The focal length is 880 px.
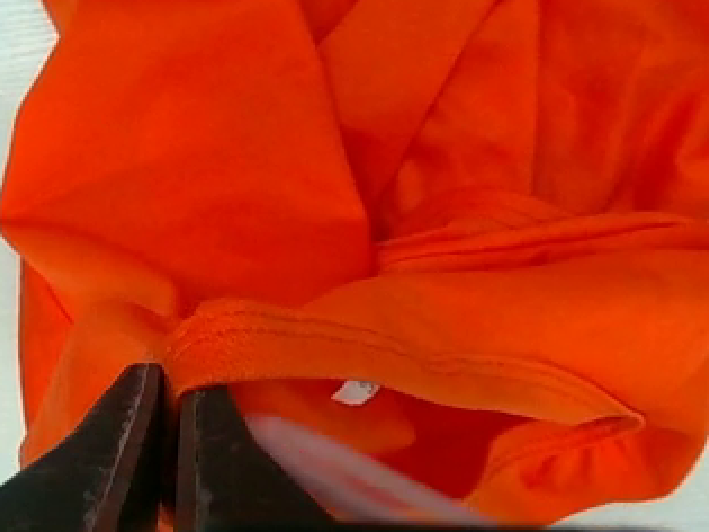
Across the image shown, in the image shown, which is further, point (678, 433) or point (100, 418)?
point (678, 433)

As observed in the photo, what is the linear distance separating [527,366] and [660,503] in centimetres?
12.6

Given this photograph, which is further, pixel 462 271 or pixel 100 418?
pixel 462 271

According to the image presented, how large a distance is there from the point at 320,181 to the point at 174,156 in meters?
0.047

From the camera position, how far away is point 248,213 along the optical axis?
275 mm

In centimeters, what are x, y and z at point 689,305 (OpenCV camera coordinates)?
(10.0, 1.2, 28.5)

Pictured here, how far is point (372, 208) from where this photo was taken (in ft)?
1.049

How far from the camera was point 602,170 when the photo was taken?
32.9 centimetres

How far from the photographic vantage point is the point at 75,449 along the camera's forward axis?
0.100m

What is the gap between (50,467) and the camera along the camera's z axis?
0.094 meters

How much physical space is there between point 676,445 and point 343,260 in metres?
0.120

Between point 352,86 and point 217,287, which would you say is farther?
point 352,86

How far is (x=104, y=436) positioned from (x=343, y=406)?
0.512 ft

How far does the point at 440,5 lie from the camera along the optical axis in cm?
31.2

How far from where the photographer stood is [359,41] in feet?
1.047

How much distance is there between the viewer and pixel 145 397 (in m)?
0.124

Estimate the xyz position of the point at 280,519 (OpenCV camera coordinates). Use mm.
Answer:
(-7, 24, 82)

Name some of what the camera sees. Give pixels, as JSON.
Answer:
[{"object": "blurred hanger bar", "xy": [356, 476]}, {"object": "white label", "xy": [352, 391]}]
